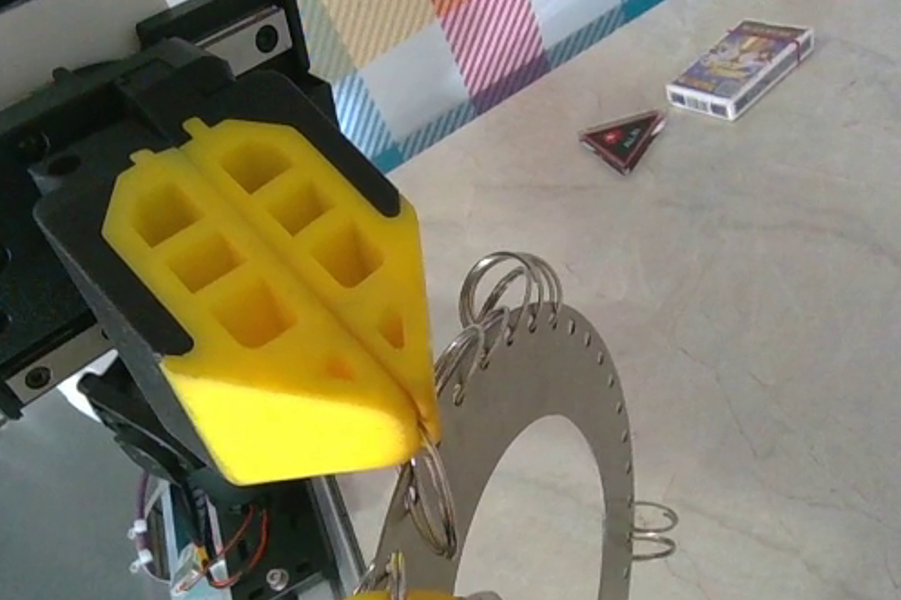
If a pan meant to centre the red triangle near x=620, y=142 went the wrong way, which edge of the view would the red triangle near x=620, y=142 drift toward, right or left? Right.
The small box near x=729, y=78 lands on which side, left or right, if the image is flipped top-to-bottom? Right.
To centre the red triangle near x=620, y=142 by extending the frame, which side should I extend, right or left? Right.
